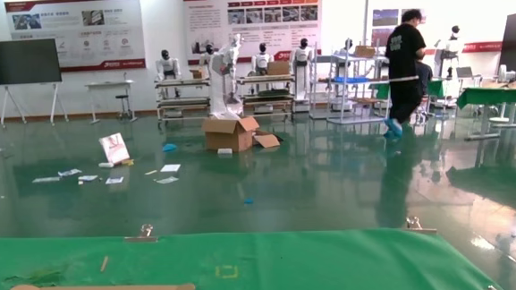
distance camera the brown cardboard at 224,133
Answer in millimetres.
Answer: 4389
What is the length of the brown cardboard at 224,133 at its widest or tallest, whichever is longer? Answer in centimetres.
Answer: 58.3
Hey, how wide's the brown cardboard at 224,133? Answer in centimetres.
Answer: 34.7
